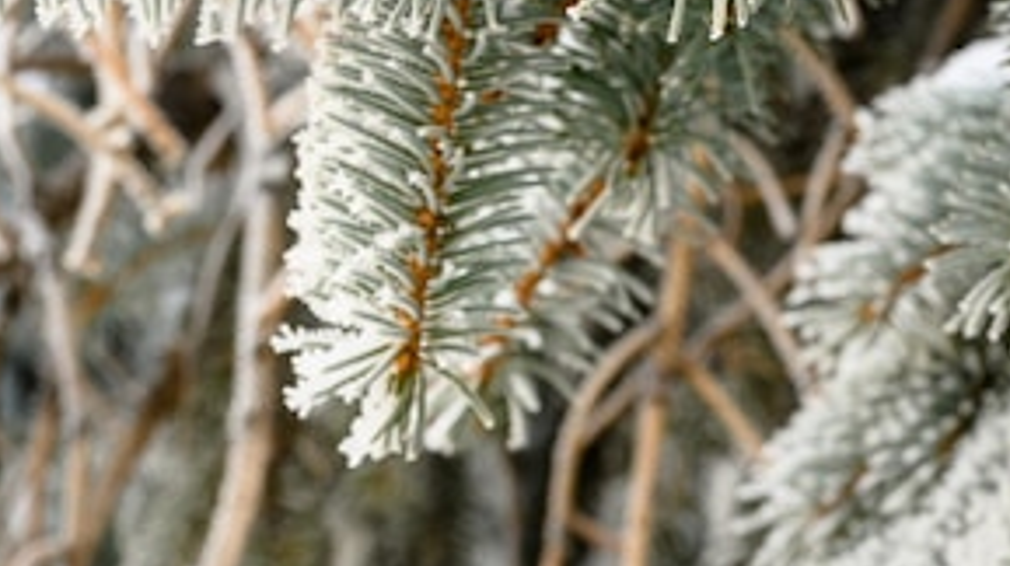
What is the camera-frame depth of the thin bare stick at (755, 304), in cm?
97.0
